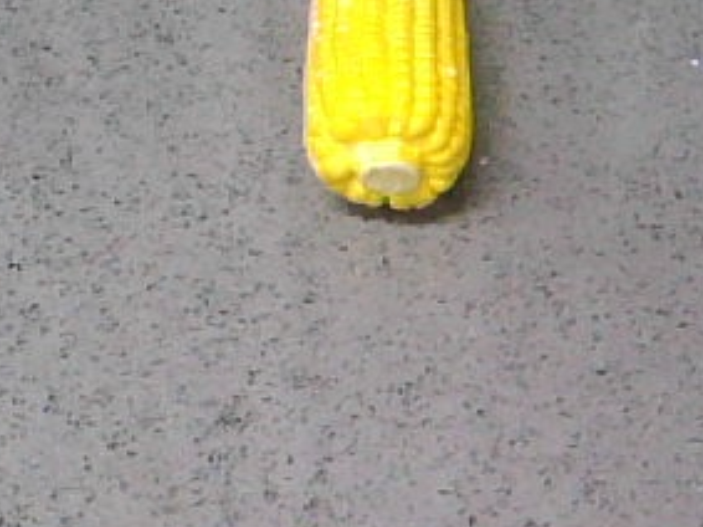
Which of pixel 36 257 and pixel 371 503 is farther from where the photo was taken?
pixel 36 257

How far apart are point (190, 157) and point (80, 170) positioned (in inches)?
1.35

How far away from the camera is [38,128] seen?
16.20 inches

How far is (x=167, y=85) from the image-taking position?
424 millimetres

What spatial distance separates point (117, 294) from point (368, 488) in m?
0.100

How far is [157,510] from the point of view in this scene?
317 mm

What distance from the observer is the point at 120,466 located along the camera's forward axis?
0.326 m

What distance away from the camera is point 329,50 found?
372 mm

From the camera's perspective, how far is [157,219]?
1.258 ft

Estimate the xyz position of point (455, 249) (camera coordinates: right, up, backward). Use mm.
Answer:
(32, 4, -372)

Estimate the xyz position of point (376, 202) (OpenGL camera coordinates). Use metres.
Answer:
(0.008, 0.018, -0.373)

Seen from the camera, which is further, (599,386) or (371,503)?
(599,386)

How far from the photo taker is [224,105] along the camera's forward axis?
1.366 feet

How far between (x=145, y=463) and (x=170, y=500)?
0.014 m

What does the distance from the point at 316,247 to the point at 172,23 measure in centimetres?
12.0

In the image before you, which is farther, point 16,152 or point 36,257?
point 16,152

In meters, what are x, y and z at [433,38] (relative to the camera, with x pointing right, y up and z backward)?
(0.025, 0.067, -0.371)

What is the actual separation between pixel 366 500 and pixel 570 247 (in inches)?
4.19

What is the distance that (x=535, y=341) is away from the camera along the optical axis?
347 mm

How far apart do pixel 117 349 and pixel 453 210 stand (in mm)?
111

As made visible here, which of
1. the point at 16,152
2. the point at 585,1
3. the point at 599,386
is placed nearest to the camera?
the point at 599,386

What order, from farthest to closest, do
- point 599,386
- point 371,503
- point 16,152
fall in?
point 16,152 → point 599,386 → point 371,503

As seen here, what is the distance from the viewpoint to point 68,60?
0.434m
